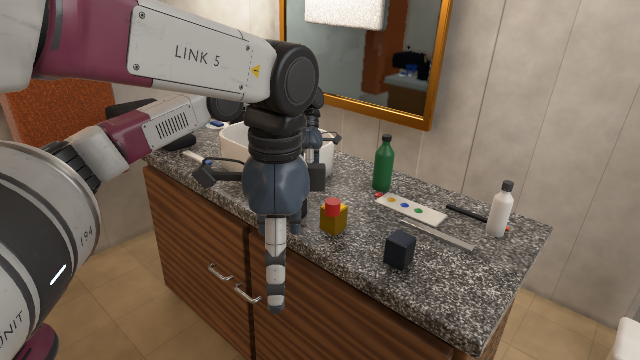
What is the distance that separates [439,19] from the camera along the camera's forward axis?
6.259ft

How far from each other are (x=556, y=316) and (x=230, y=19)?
2.58 metres

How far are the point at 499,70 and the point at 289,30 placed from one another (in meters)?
1.39

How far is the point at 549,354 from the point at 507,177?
0.87m

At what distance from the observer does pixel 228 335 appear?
5.429 ft

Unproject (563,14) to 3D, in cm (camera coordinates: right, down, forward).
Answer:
(105.2, -71.5, 165.3)

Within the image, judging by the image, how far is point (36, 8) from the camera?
194 millimetres

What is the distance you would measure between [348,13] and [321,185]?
2021mm

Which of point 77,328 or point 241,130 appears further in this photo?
point 77,328

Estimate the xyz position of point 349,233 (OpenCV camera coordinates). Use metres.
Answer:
(0.086, 0.156, 1.113)

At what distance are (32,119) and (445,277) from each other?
180.1 centimetres

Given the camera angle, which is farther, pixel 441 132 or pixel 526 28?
pixel 441 132

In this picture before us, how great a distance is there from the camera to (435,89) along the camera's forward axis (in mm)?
2045

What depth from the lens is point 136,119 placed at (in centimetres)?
71.8

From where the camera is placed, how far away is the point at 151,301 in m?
2.00

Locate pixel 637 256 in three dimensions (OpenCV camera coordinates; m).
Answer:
(1.463, 0.352, 1.763)

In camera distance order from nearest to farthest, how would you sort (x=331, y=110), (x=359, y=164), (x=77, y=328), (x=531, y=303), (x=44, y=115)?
(x=359, y=164) < (x=44, y=115) < (x=77, y=328) < (x=531, y=303) < (x=331, y=110)

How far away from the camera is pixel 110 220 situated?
2325 mm

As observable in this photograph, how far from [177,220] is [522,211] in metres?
1.74

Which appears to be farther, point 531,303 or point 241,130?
point 531,303

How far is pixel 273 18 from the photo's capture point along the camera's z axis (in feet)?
9.07

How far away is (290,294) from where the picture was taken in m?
1.22

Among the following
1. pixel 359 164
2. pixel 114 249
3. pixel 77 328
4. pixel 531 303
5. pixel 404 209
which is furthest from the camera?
pixel 114 249
